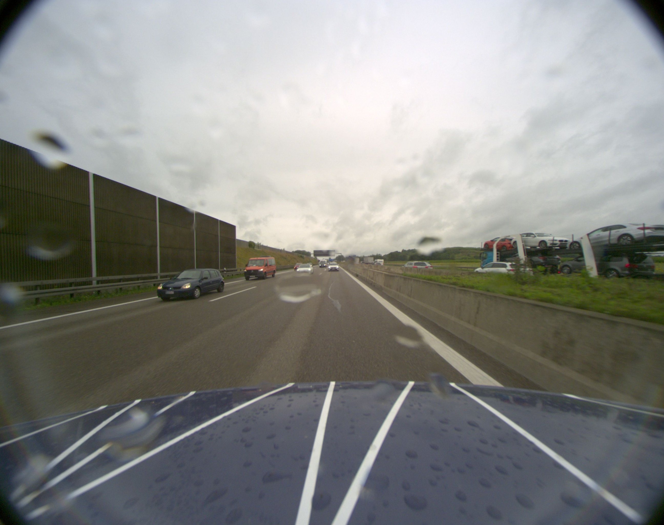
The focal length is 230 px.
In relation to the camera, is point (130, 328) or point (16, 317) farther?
point (16, 317)

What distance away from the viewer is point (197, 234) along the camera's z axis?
78.9ft

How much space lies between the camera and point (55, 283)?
1081 centimetres

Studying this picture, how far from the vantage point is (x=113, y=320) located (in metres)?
7.69

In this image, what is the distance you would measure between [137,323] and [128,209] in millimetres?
13209

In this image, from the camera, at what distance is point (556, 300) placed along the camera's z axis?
423cm

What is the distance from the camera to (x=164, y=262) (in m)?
19.3

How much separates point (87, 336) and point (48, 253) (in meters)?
9.91

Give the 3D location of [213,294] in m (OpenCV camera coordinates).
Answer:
(-6.94, 1.70, 13.53)

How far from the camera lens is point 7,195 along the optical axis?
10049 millimetres

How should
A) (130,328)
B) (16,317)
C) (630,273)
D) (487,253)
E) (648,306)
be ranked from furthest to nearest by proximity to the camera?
1. (487,253)
2. (630,273)
3. (16,317)
4. (130,328)
5. (648,306)

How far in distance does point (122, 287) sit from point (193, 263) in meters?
9.30

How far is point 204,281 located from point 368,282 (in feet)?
33.2

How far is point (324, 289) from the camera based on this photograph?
13955 millimetres

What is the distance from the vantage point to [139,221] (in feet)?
55.3

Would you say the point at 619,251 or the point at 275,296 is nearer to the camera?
the point at 275,296

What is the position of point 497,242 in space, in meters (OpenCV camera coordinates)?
(16.50, -2.24, 23.49)

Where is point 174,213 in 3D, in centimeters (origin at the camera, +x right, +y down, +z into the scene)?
(-1397, -451, 2048)

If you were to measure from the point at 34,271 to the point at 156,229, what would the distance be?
820 centimetres

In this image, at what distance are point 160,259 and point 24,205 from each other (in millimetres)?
8588

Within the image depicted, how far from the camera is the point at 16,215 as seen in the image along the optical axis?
33.9 feet

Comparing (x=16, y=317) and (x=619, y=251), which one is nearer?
(x=16, y=317)

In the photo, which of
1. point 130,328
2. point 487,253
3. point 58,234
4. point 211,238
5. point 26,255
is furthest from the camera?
point 211,238
